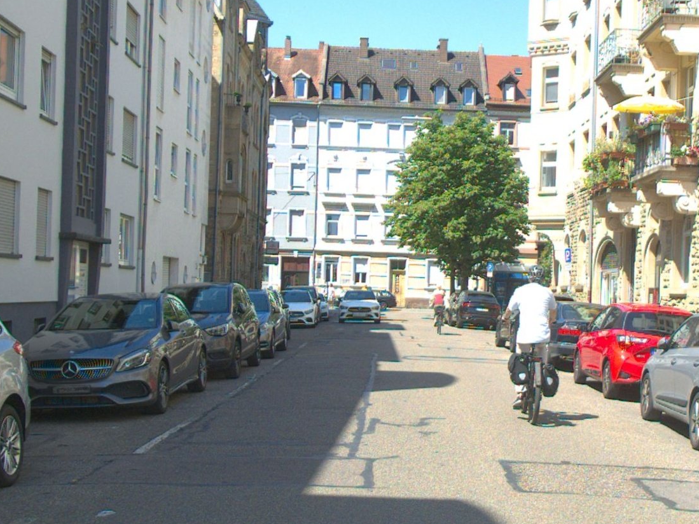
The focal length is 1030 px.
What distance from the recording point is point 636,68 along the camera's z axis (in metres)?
30.8

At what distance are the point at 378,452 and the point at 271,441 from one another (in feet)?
4.01

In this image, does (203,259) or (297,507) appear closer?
(297,507)

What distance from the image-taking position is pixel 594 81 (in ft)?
109

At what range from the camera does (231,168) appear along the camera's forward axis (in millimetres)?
48930

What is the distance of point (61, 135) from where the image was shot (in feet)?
76.2

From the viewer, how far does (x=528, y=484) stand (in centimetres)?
817

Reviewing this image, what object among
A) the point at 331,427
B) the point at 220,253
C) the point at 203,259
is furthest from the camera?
the point at 220,253

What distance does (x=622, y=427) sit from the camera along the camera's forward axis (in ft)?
40.0

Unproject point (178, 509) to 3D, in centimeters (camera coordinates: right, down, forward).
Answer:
(-116, 161, 707)

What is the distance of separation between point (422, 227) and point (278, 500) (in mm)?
47758

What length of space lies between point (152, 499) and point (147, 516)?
56 cm

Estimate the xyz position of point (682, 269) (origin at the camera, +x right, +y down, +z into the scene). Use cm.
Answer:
(888, 18, 2693)

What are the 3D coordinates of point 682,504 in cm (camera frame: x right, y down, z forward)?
(247, 172, 745)

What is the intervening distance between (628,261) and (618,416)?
1995 cm

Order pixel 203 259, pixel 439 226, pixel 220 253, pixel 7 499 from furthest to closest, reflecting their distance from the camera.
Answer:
pixel 439 226, pixel 220 253, pixel 203 259, pixel 7 499

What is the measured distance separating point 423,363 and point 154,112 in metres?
14.9

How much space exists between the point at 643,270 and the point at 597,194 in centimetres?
309

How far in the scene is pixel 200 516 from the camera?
692cm

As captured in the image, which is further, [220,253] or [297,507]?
[220,253]

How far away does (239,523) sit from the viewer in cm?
679

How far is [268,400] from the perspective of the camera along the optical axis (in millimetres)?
14183

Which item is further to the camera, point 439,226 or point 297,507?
point 439,226
